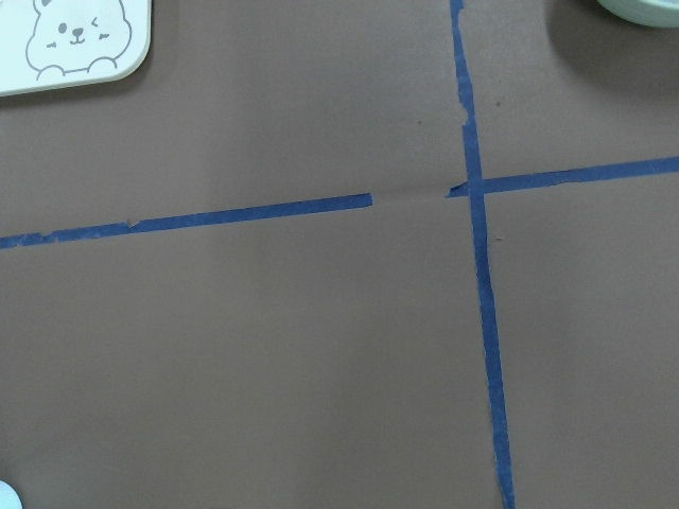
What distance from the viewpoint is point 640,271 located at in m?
0.313

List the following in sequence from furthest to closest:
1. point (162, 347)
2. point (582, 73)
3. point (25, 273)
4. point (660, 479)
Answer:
point (25, 273), point (162, 347), point (582, 73), point (660, 479)

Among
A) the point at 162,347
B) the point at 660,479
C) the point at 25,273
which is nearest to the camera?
the point at 660,479

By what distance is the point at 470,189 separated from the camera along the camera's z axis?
1.112 feet

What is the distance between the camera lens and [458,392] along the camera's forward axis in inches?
12.85

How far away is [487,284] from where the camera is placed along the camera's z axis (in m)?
0.330

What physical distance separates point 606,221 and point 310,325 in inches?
8.28

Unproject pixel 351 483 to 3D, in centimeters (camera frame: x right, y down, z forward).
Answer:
(0.7, 15.7, 33.4)

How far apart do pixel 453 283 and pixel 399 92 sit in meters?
0.143

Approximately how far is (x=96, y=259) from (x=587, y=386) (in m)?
0.369

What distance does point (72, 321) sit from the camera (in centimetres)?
38.9

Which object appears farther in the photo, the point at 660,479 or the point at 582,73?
the point at 582,73

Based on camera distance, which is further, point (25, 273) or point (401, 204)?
point (25, 273)

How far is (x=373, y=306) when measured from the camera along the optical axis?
343 millimetres

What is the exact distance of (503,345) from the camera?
32.4 cm

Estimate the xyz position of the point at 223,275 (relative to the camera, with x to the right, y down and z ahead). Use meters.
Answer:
(-0.088, 0.017, 0.368)

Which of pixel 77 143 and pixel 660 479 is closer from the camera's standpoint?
pixel 660 479

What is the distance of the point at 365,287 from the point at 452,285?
0.060 meters

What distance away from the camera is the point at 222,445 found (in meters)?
0.354

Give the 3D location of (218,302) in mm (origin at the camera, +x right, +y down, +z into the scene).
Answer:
(-92, 37, 366)

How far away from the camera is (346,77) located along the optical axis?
365 millimetres

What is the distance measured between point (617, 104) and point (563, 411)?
0.205m

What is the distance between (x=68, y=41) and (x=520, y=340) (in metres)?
0.431
